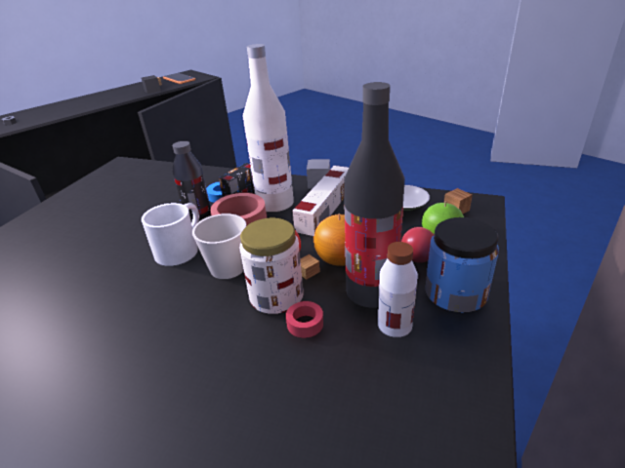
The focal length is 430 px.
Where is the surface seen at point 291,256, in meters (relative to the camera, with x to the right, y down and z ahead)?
(-0.028, 0.030, 0.564)

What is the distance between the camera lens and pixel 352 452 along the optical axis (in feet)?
1.434

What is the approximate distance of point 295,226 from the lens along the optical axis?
773 mm

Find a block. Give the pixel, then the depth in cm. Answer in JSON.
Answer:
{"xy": [309, 266], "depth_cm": 66.1}

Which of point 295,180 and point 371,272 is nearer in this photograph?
point 371,272

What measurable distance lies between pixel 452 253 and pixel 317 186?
348 mm

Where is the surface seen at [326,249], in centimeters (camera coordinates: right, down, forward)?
(2.2, 2.3, 65.3)

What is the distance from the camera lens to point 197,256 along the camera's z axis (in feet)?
2.415

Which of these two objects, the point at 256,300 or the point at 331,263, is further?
the point at 331,263

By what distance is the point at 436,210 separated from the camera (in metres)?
0.703

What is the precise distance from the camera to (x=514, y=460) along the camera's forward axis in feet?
1.382

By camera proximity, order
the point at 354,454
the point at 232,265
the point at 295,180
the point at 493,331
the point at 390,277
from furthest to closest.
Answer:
the point at 295,180 > the point at 232,265 > the point at 493,331 > the point at 390,277 > the point at 354,454

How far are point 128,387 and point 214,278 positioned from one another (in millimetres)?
213

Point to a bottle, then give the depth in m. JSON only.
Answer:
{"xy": [372, 200], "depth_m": 0.510}

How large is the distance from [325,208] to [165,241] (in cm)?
28.7

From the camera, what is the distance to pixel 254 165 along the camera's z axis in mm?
803

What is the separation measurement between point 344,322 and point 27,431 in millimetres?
394

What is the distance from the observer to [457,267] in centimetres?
54.4

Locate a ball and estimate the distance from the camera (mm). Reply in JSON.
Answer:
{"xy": [419, 243], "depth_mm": 652}

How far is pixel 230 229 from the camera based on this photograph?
703 millimetres
